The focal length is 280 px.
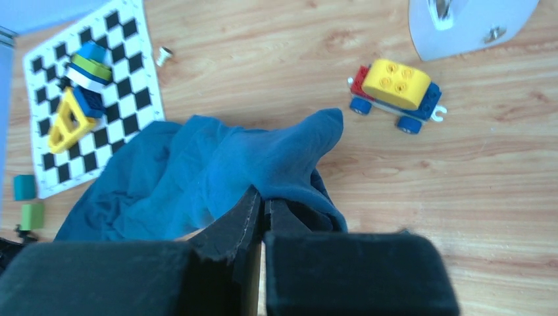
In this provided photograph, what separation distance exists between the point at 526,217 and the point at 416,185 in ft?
0.376

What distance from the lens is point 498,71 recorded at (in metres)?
0.332

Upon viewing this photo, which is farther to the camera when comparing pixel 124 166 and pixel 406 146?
pixel 124 166

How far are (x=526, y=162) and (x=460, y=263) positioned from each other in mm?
136

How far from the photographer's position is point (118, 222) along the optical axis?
0.435m

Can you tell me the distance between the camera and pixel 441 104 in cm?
34.9

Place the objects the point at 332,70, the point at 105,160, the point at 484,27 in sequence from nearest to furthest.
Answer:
the point at 484,27, the point at 332,70, the point at 105,160

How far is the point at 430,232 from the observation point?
0.338 m

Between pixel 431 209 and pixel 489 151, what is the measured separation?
9.4 cm

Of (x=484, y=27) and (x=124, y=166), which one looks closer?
(x=484, y=27)

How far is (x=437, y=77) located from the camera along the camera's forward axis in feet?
1.158

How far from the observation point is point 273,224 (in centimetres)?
9.1

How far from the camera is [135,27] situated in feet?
1.743

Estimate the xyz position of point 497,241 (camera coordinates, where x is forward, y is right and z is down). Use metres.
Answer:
(0.315, 0.250, 0.096)

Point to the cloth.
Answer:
[217,164]

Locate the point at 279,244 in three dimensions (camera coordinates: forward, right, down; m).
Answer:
(0.035, 0.000, 0.011)

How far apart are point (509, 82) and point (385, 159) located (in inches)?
6.48

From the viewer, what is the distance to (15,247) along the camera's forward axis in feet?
1.372

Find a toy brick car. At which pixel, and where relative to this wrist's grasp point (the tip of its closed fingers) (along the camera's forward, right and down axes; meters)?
(395, 92), offset (0.138, 0.128, -0.083)
